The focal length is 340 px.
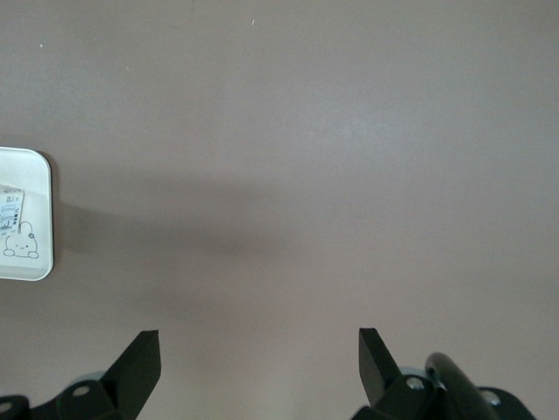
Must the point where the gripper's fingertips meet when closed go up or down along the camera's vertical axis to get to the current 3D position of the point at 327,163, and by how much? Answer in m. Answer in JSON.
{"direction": "up", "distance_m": 0.135}

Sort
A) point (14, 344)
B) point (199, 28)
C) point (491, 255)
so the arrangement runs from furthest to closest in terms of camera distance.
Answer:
point (14, 344), point (491, 255), point (199, 28)

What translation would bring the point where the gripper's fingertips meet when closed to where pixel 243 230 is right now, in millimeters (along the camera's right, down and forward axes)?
(-52, -29, 389)

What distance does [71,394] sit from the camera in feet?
0.333

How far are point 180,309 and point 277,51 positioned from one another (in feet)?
1.466

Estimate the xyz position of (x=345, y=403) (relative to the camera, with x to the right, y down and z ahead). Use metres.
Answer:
(0.115, 0.346, 0.604)

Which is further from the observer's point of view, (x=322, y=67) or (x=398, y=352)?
(x=398, y=352)

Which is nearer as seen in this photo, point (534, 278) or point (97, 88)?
point (97, 88)

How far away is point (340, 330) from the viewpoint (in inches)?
22.81

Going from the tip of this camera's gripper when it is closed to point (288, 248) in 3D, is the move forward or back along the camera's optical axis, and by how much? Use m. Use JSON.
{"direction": "forward", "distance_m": 0.392}

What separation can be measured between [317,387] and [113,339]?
372mm

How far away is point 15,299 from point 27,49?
0.414 m

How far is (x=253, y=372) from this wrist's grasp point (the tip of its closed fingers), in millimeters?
490

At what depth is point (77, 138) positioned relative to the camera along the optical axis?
53.3 centimetres

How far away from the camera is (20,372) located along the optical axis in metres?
0.608

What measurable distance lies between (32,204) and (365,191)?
541 mm

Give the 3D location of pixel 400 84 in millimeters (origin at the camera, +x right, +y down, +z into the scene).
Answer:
(179, -191, 508)

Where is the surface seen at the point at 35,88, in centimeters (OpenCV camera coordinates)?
(-38.4, -19.1, 52.1)

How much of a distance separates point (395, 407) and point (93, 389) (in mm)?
91

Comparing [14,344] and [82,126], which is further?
[14,344]

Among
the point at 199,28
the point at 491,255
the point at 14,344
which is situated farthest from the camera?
the point at 14,344

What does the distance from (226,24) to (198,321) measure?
47.9 centimetres

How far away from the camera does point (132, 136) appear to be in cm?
53.1

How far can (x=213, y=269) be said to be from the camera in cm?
56.5

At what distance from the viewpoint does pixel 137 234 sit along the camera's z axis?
0.558 m

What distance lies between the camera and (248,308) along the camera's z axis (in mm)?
576

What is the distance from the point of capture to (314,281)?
56.5 centimetres
